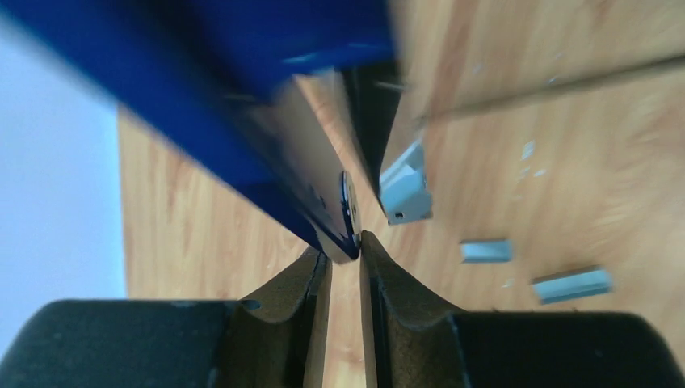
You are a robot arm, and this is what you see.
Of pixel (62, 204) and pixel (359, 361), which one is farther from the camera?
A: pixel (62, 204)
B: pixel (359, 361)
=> A: pixel (62, 204)
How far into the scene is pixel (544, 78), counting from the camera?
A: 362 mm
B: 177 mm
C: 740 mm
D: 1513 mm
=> B: 177 mm
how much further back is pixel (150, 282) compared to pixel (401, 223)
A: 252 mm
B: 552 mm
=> A: 252 mm
